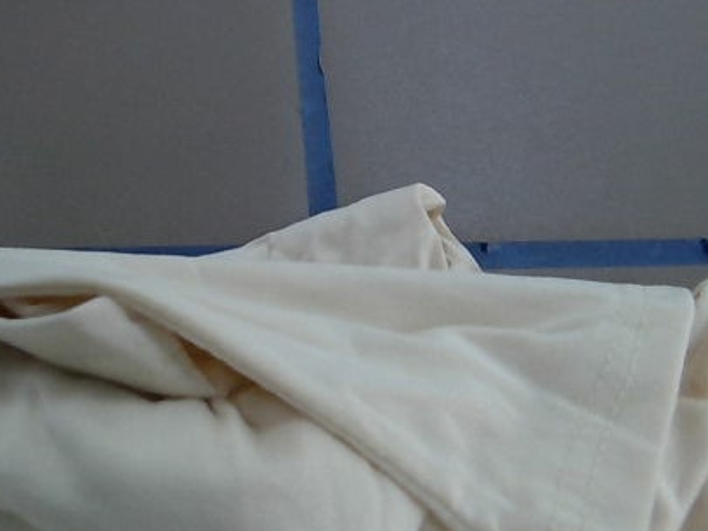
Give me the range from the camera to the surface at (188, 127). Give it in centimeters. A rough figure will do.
28 cm
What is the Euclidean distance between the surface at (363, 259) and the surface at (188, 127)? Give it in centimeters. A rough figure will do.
8 cm
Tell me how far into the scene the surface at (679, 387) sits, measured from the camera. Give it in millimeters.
227 mm
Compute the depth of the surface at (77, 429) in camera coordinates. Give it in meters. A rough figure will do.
0.18 m
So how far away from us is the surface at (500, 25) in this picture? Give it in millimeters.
318 mm
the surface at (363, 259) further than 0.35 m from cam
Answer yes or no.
no
